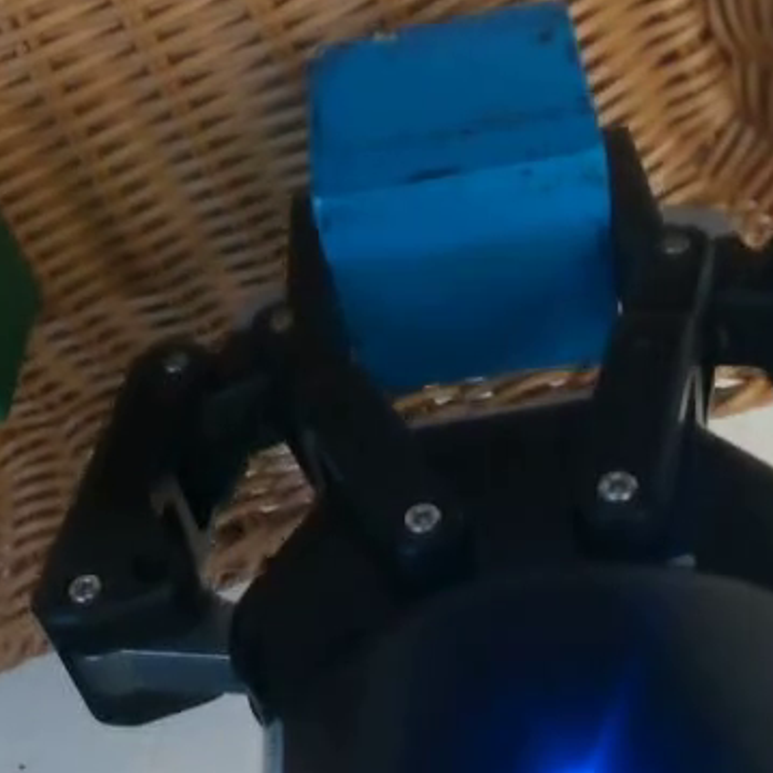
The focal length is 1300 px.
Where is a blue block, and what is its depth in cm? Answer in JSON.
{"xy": [429, 190], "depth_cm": 19.7}
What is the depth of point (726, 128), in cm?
29.9
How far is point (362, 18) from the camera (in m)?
0.279
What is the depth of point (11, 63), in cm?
28.2
